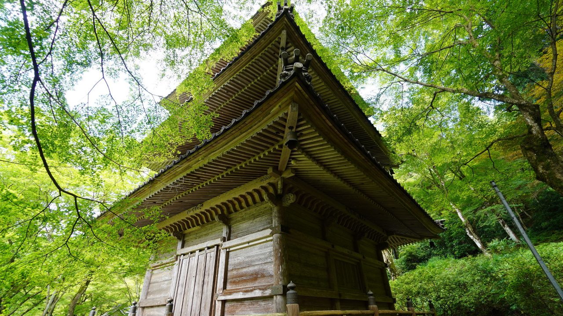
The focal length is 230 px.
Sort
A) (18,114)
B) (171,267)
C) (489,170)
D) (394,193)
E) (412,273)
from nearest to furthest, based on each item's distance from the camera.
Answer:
(18,114), (394,193), (171,267), (489,170), (412,273)

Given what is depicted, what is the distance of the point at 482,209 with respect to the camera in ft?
54.1

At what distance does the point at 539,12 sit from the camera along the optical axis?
6.05 metres

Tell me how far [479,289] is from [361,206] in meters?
8.49

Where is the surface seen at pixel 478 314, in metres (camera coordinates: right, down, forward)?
(8.31, 6.62, 9.88)

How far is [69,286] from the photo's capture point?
23.1 ft

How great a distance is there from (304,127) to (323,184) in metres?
2.13

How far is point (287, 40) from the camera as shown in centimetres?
602

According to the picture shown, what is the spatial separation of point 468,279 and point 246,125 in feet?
42.8

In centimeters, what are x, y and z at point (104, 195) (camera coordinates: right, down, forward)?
(-662, 141, 874)

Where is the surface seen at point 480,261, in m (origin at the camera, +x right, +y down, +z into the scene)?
(11.46, 5.98, 13.44)

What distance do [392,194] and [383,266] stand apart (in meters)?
3.95

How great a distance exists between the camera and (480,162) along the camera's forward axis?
13148mm

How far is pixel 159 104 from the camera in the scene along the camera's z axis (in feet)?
16.6

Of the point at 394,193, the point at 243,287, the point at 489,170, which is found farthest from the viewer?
the point at 489,170

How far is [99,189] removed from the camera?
7750 millimetres

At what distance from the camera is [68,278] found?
623 centimetres

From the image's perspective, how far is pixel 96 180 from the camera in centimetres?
572

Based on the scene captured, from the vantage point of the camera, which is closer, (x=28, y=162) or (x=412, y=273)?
(x=28, y=162)

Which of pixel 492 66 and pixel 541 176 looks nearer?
pixel 541 176

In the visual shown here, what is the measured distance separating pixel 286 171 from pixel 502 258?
1487 cm

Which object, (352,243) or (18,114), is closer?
(18,114)

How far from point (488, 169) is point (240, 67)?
12.3 meters
